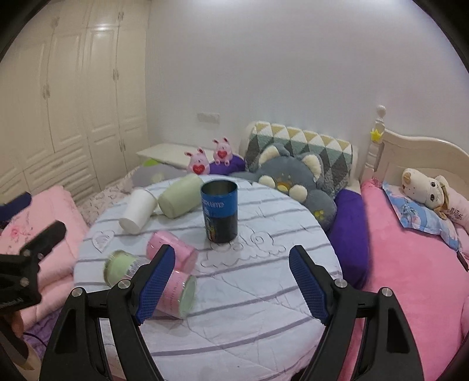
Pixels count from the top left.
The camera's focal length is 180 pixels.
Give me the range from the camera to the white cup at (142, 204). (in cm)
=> Roughly 36.0 centimeters.
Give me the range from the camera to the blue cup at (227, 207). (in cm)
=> Roughly 30.4 centimeters.
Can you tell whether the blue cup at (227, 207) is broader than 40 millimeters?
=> Yep
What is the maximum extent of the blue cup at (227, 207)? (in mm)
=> It's 120 millimeters long.
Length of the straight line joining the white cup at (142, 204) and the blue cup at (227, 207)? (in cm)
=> It comes to 19.4 centimeters.
